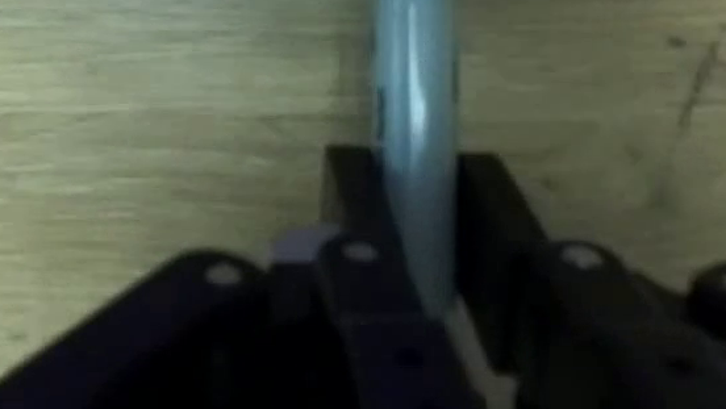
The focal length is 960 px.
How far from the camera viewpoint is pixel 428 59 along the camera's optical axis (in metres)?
0.162

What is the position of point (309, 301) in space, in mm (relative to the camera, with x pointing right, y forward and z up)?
(-7, 130, -13)

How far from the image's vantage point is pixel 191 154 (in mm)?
249

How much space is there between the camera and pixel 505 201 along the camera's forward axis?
15.4 centimetres

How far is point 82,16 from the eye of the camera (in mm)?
238

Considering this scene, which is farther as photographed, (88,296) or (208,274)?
(88,296)

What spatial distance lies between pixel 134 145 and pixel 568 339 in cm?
15.7

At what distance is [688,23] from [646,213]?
0.163ft

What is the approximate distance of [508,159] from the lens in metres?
0.257

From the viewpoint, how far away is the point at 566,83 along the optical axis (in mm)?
254

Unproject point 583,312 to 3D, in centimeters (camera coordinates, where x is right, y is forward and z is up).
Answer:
(2.5, 12.1, -1.2)

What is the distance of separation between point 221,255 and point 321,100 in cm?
12.8

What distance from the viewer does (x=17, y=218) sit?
0.814ft

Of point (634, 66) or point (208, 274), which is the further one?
point (634, 66)

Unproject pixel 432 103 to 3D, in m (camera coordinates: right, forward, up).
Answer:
(0.011, 0.162, 0.017)

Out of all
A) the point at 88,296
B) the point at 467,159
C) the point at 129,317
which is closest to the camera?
the point at 129,317

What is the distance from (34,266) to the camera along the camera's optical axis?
25.1 centimetres

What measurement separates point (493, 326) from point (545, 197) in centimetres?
11.7

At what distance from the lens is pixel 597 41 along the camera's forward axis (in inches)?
9.93

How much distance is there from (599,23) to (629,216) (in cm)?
5.1

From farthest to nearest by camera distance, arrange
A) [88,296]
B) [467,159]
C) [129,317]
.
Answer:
[88,296]
[467,159]
[129,317]

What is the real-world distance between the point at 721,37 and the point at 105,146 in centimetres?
15.8
